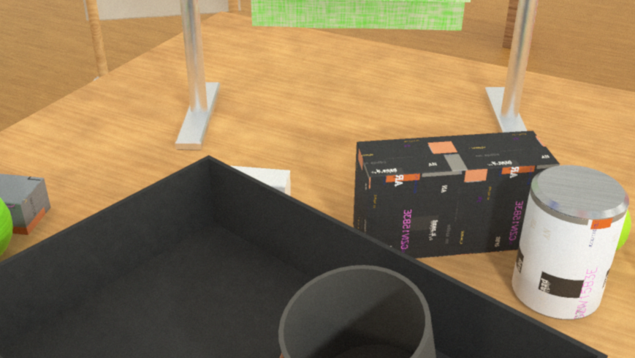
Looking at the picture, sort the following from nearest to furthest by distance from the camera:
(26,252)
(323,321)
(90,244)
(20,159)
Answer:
(323,321) < (26,252) < (90,244) < (20,159)

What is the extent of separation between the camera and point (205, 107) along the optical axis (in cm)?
87.7

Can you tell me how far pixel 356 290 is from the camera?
1.536 ft

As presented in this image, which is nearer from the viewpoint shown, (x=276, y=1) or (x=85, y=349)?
(x=85, y=349)

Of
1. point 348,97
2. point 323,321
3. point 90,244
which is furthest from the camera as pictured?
point 348,97

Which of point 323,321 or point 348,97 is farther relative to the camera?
point 348,97

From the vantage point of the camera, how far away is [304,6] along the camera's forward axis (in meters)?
0.827

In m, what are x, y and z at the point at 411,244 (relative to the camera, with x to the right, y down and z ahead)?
(0.085, 0.060, 0.653)

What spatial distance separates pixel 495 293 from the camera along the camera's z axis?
62.5 centimetres

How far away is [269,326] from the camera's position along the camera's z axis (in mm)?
584

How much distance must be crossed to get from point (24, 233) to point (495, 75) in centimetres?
64.4

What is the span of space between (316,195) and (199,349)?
9.39 inches

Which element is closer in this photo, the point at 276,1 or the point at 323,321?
the point at 323,321

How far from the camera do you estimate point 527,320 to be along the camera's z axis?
49.1cm

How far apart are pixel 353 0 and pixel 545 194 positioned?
36.8 centimetres

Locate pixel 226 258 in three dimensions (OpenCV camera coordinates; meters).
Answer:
(-0.082, 0.072, 0.657)

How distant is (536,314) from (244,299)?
0.246m

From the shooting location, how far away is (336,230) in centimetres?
58.6

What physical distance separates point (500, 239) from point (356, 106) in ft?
1.048

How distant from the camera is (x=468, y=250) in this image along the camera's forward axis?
666 mm

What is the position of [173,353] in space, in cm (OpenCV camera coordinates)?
(-11.1, 13.5, 55.9)

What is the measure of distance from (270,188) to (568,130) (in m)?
0.430

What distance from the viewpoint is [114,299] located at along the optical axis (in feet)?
2.001
